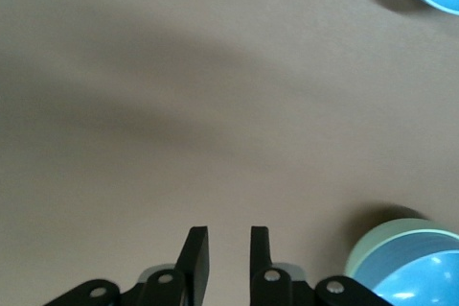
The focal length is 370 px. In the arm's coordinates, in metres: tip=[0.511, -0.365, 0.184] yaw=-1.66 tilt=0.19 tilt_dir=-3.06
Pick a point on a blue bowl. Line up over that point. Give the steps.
Blue bowl: pixel (434, 276)
Going straight down, the gripper lands at: (235, 118)
Offset right in the image: about 0.194 m
Offset up in the image: about -0.159 m
Image right, in the arm's axes = (cos(yaw), sin(yaw)) = (cos(-1.66), sin(-1.66)) = (-0.089, -0.996)
Image up, in the arm's axes = (-sin(yaw), cos(yaw)) = (0.996, -0.089)
Move = offset right * image right + offset up * image up = 0.194 * (-0.089, -0.996) + (-0.159) * (0.996, -0.089) = (-0.176, -0.179) m
Target = tip + move = (0.511, -0.365) + (-0.176, -0.179) = (0.335, -0.544) m
Distance to move = sqrt((-0.176)^2 + (-0.179)^2) = 0.251 m
Lined up already (within 0.02 m)? 0.251 >= 0.02, so no
